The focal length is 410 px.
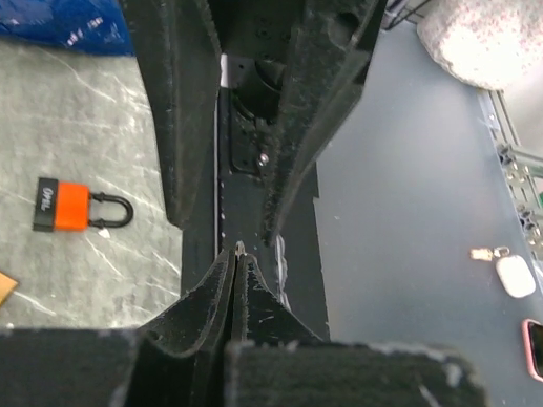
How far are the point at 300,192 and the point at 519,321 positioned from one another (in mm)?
360

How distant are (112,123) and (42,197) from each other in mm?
119

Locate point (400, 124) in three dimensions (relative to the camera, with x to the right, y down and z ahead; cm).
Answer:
(19.5, -11.9, 63.1)

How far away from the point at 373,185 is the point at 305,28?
0.455 metres

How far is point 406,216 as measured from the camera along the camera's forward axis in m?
0.552

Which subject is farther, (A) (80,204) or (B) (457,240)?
(B) (457,240)

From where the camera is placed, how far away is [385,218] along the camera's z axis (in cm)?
53.2

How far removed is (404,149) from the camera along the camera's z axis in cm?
60.9

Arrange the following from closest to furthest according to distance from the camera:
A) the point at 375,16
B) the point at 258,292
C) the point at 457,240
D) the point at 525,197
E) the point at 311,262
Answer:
1. the point at 258,292
2. the point at 375,16
3. the point at 311,262
4. the point at 457,240
5. the point at 525,197

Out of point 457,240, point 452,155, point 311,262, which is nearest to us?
point 311,262

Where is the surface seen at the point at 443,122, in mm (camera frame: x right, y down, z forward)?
(282, -133, 685)

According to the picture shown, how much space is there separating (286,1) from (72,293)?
29.8 centimetres

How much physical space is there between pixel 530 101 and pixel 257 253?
1.150 meters

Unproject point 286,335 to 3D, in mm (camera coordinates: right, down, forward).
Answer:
(3, 25, 78)

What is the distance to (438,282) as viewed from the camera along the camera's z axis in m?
0.527

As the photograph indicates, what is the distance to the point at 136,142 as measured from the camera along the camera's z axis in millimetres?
424

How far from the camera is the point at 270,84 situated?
0.448 meters

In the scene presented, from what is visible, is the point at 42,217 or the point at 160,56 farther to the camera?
the point at 42,217

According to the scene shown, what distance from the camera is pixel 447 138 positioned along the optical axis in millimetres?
671

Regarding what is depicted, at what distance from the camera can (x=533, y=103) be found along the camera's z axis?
1223mm

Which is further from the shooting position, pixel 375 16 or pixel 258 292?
pixel 375 16

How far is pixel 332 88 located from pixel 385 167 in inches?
18.65

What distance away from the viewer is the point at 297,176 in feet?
0.458
